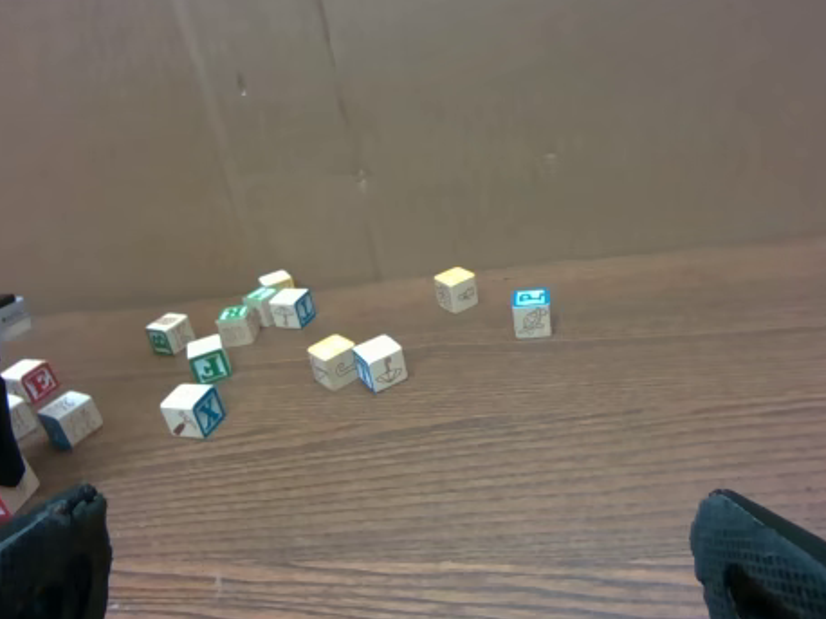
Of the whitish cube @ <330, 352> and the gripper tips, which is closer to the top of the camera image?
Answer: The whitish cube @ <330, 352>
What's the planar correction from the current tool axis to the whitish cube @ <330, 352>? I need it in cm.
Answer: Left 6.9 centimetres / down 15.9 centimetres
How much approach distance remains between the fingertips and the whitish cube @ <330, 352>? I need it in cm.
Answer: About 33.5 centimetres
